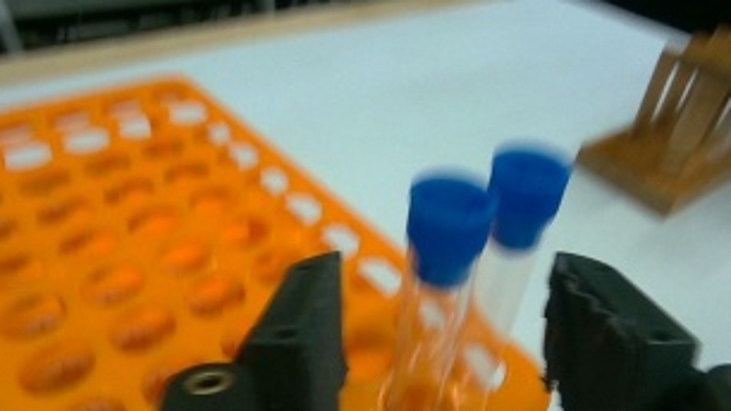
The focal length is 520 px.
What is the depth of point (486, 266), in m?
0.119
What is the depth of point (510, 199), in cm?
10.4
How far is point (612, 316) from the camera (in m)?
0.078
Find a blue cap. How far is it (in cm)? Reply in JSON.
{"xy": [452, 206], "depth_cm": 9.4}
